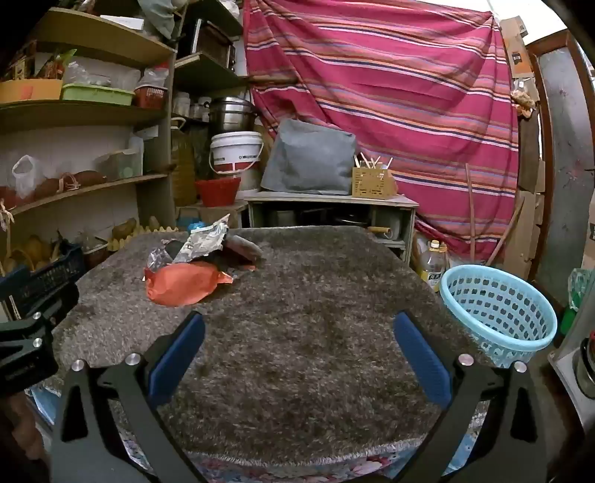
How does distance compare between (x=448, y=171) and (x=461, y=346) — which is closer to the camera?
(x=461, y=346)

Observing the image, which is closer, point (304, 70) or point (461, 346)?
point (461, 346)

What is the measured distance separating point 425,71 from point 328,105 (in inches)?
26.57

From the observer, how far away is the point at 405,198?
1.02 m

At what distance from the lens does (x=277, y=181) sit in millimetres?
1181

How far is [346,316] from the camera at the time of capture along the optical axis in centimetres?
28.3

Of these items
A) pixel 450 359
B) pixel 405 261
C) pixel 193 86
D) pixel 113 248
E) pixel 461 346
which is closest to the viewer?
pixel 450 359

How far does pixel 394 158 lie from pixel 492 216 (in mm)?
849

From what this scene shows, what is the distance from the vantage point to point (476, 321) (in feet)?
0.71

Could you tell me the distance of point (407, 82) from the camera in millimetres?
990

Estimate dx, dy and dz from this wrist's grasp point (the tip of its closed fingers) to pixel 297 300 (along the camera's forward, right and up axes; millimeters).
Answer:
(193, -2, -45)

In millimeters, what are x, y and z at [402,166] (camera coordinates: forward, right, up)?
(1195, 608, 456)

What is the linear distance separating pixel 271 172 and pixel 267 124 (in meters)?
0.40

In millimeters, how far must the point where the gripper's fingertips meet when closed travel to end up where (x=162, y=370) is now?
84

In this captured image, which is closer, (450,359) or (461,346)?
(450,359)

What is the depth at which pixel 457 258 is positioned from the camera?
4.244 ft

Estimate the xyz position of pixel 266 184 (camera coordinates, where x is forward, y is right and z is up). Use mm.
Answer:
(1210, -175, 325)

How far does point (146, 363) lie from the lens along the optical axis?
0.203 feet

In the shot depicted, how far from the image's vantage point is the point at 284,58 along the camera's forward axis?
1.06 m

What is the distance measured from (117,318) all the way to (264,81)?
1485mm

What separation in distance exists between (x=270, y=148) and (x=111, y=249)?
1.04 metres

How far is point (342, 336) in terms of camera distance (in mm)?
248

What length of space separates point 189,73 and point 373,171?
1.07 metres

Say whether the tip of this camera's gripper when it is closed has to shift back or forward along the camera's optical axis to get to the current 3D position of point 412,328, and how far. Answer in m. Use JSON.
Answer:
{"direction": "back", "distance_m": 0.044}

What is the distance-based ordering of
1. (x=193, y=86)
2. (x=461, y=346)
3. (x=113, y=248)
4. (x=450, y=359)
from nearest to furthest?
(x=450, y=359)
(x=461, y=346)
(x=113, y=248)
(x=193, y=86)

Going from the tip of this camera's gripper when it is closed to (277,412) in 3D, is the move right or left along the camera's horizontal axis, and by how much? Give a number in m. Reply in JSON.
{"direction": "left", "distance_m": 0.019}

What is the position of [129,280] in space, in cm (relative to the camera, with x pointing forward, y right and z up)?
(36.9, -34.4, -7.4)
